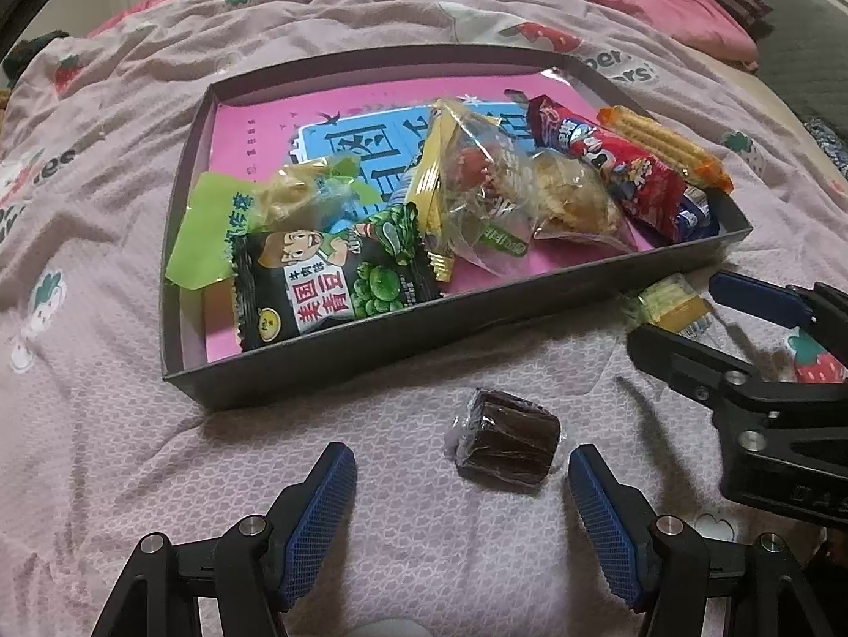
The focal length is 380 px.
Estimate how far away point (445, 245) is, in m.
0.142
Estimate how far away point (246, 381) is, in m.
0.106
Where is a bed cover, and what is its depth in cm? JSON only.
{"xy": [508, 626], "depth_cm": 10.2}
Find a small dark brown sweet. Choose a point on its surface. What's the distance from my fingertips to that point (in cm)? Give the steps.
Where the fingertips would meet: pixel (464, 449), depth ~ 13.1 cm
Small dark brown sweet: pixel (508, 440), depth ~ 11.5 cm
Ahead = object depth - fingertip depth = 11.5 - 13.1 = -1.6 cm
Right of the fingertips ~ 1.4 cm
Down from the fingertips ~ -0.7 cm
Straight-line distance = sqrt(ahead**2 + right**2 + down**2) = sqrt((-1.6)**2 + 1.4**2 + (-0.7)**2) = 2.2 cm
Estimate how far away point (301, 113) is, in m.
0.197
